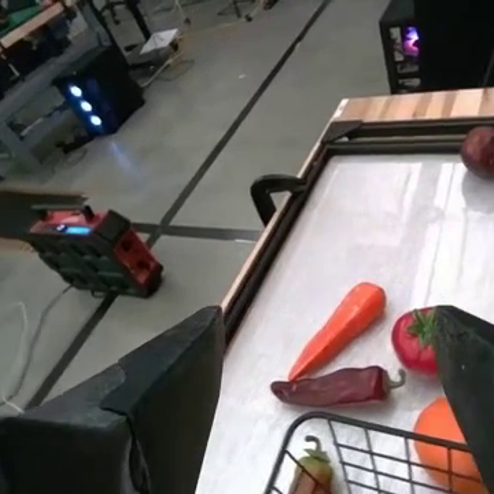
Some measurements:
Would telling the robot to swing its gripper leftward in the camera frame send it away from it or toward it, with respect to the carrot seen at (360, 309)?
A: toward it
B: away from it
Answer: B
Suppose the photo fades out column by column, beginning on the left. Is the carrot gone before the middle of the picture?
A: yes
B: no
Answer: B
